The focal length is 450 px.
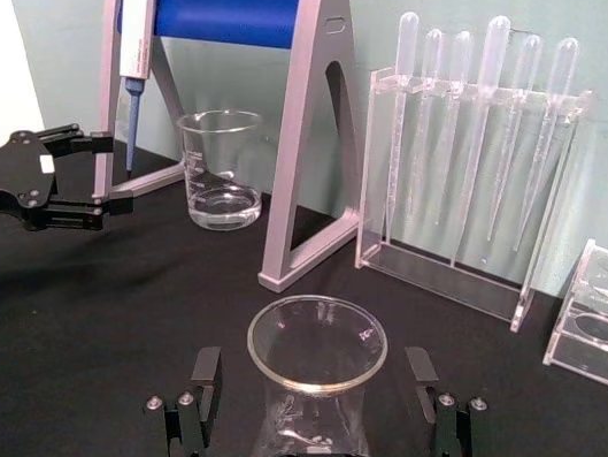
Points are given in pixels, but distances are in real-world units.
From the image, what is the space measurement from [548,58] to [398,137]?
0.417 ft

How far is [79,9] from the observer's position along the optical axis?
724mm

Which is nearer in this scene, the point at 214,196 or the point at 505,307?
the point at 505,307

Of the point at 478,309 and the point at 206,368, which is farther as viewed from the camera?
the point at 478,309

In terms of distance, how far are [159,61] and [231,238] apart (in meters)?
0.244

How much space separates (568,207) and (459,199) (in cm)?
9.0

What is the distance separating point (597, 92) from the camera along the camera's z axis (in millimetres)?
338

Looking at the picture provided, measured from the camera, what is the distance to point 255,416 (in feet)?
0.970

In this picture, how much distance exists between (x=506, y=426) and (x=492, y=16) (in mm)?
306

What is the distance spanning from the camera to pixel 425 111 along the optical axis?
408 millimetres

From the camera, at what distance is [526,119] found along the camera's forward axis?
0.370 metres

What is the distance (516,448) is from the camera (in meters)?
0.283

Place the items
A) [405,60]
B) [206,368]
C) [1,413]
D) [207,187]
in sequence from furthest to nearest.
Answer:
1. [207,187]
2. [405,60]
3. [1,413]
4. [206,368]

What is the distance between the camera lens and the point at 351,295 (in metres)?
0.411

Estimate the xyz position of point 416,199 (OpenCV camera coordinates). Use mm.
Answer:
(114, -29, 461)

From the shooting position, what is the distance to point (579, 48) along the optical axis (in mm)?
334

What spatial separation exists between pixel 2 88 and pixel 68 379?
82.6 cm

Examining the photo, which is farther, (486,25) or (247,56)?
(247,56)

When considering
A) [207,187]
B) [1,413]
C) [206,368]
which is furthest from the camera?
[207,187]

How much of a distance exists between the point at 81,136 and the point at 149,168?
0.304m

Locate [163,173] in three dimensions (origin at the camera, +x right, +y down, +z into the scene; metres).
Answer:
(-0.197, -0.078, 0.629)

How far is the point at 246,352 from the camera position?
34.5cm

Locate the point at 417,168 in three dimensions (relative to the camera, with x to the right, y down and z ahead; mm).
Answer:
(110, -58, 442)
